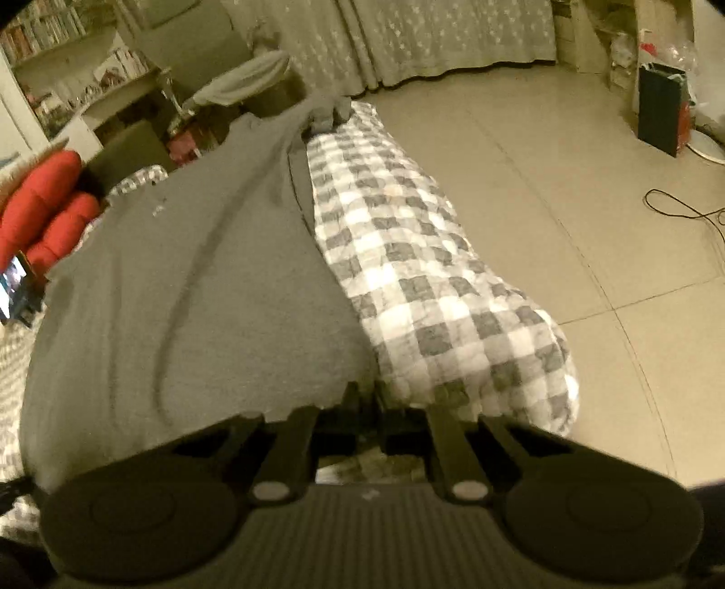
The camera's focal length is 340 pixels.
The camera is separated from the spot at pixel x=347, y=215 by 23.5 centimeters.
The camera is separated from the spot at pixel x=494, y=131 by 106.6 centimeters.
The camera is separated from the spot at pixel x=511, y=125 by 107.0 centimeters.
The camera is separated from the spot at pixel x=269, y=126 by 41.5 centimeters.
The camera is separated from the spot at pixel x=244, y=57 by 132.4 centimeters.
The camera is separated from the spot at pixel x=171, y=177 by 47.9 centimeters.
